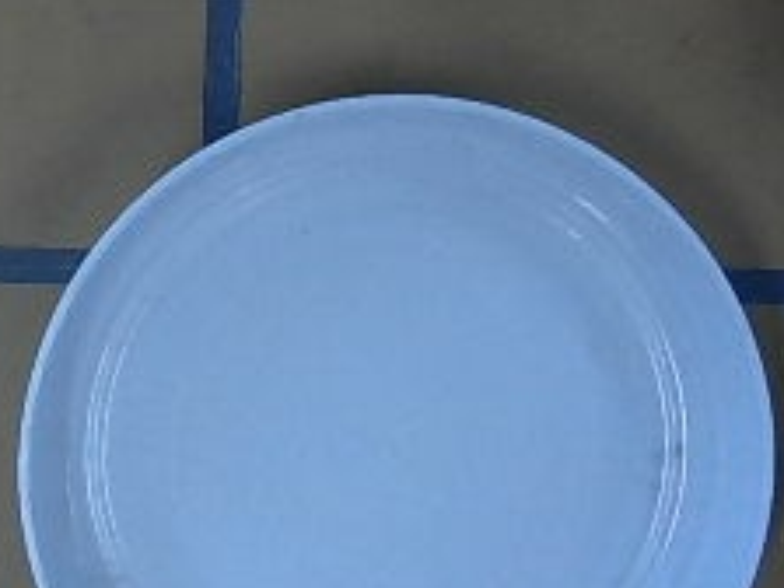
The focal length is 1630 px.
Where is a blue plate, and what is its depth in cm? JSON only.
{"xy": [393, 463], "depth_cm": 45.4}
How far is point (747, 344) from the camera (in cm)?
43.2
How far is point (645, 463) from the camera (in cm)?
45.3
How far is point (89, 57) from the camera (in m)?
0.45
